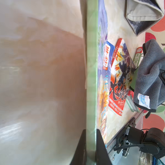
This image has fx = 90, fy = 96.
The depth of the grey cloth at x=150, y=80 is 9 inches.
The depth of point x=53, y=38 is 6 inches.
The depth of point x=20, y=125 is 5 inches.
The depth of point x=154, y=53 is 9 inches.
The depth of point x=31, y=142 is 6 inches.
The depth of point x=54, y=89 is 6 inches.
